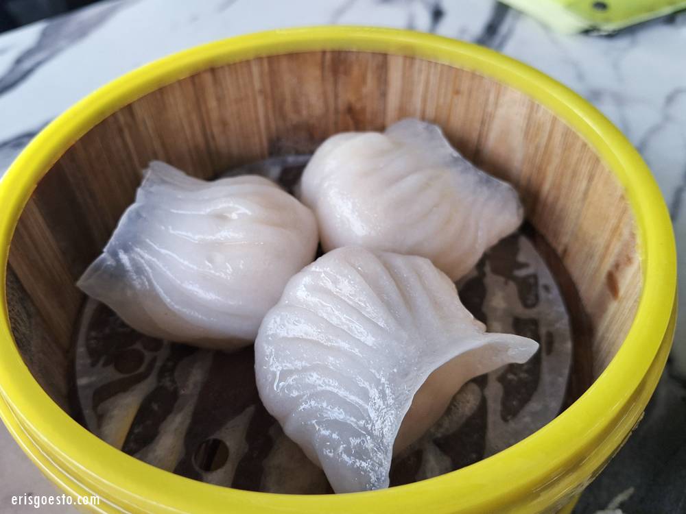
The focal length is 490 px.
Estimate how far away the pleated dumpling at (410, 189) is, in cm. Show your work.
Edges: (302, 172), (522, 222)
Real size ≈ 7.0 cm
Size in the image = √((522 − 302)² + (222 − 172)²) = 226 px
Depth = focal length × real size ÷ size in the image = 490 × 7.0 ÷ 226 = 15.2 cm
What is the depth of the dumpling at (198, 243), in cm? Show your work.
Edges: (258, 175), (160, 339)
Real size ≈ 5.5 cm
Size in the image = √((258 − 160)² + (339 − 175)²) = 191 px
Depth = focal length × real size ÷ size in the image = 490 × 5.5 ÷ 191 = 14.1 cm
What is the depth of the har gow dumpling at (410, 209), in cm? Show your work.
Edges: (303, 171), (522, 222)
Real size ≈ 7.0 cm
Size in the image = √((522 − 303)² + (222 − 171)²) = 225 px
Depth = focal length × real size ÷ size in the image = 490 × 7.0 ÷ 225 = 15.2 cm
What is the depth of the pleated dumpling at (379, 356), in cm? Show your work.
Edges: (284, 432), (452, 281)
Real size ≈ 5.5 cm
Size in the image = √((452 − 284)² + (432 − 281)²) = 226 px
Depth = focal length × real size ÷ size in the image = 490 × 5.5 ÷ 226 = 11.9 cm
